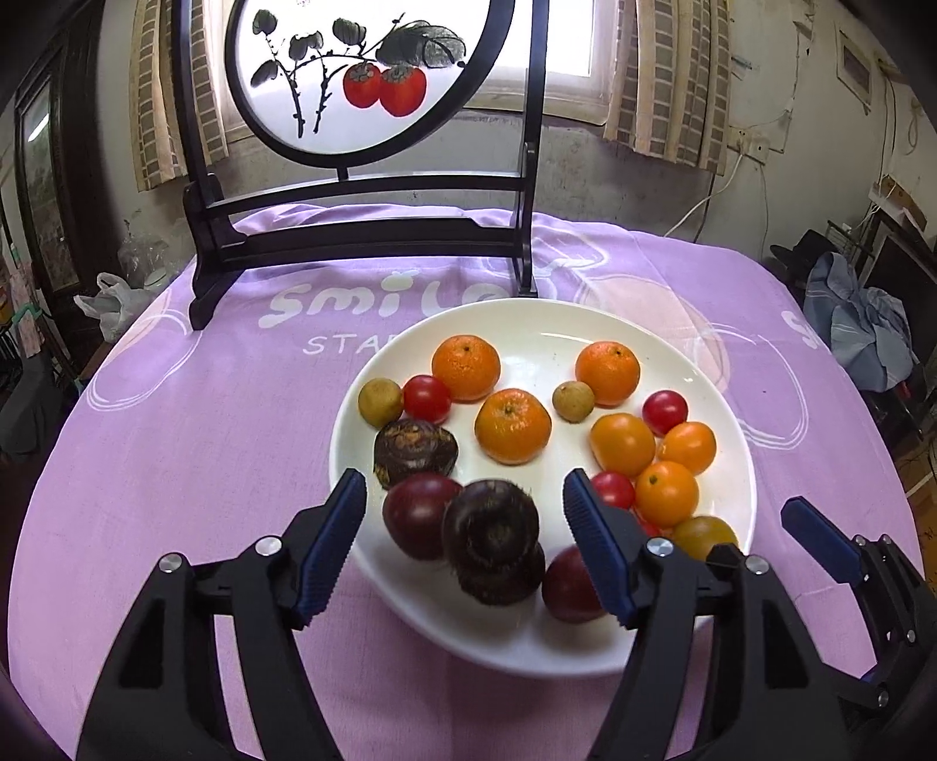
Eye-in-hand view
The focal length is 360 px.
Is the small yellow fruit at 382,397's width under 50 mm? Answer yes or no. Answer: Yes
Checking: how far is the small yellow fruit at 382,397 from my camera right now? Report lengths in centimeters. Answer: 20.0 cm
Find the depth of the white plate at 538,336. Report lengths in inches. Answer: 10.6 in
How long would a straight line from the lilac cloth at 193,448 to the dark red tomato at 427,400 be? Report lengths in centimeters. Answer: 17.7 cm
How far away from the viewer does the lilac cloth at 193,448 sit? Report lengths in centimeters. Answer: 20.3 cm
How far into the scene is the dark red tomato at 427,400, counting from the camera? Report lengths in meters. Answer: 0.210 m
